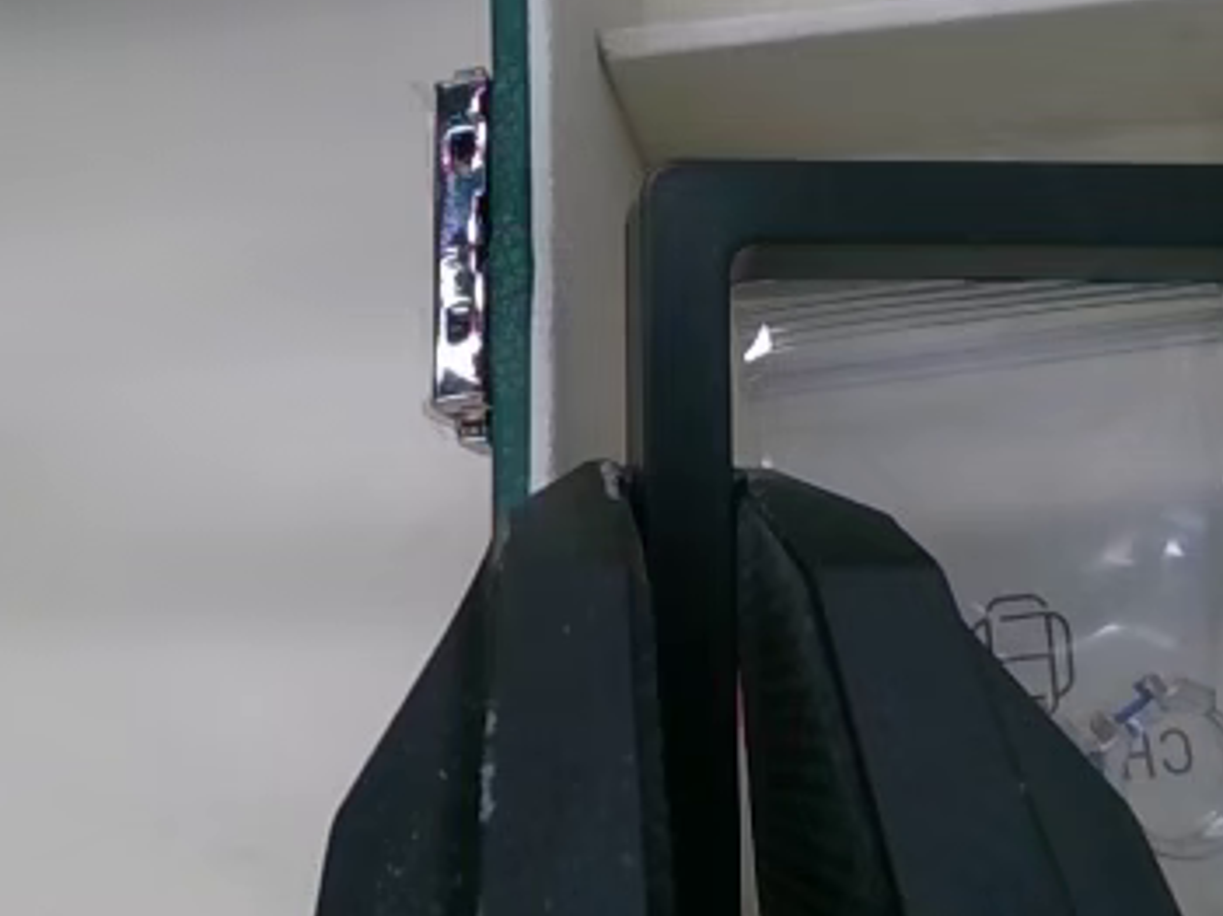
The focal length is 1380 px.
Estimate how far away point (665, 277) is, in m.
0.099
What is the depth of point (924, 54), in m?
0.146
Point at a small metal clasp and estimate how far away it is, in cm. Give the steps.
Position in the image: (459, 103)
Opposite edges: (459, 438), (462, 74)
Apparent size = √((462 − 459)² + (438 − 74)²) = 364 px
True size ≈ 3.4 cm
Depth = focal length × true size ÷ apparent size = 1380 × 3.4 ÷ 364 = 12.9 cm
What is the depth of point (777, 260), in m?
0.103
